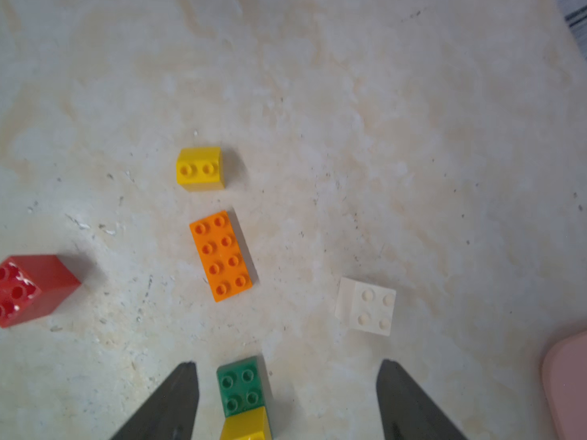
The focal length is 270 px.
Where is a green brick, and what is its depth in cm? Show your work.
Pixel: (238, 376)
Opposite edges: (220, 391), (261, 382)
Apparent size = sqrt((261 - 220)^2 + (391 - 382)^2) = 42 px
Real size ≈ 3.1 cm
Depth = focal length * real size / apparent size = 270 * 3.1 / 42 = 19.9 cm
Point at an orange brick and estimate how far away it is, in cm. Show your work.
Pixel: (214, 236)
Opposite edges: (208, 217), (234, 294)
Apparent size = sqrt((234 - 208)^2 + (294 - 217)^2) = 81 px
Real size ≈ 6.2 cm
Depth = focal length * real size / apparent size = 270 * 6.2 / 81 = 20.7 cm
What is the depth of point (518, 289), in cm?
24.4
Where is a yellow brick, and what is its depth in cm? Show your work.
Pixel: (201, 163)
Opposite edges: (176, 170), (222, 167)
Apparent size = sqrt((222 - 176)^2 + (170 - 167)^2) = 46 px
Real size ≈ 3.3 cm
Depth = focal length * real size / apparent size = 270 * 3.3 / 46 = 19.4 cm
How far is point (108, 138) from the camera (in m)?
0.23
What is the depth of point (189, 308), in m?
0.22
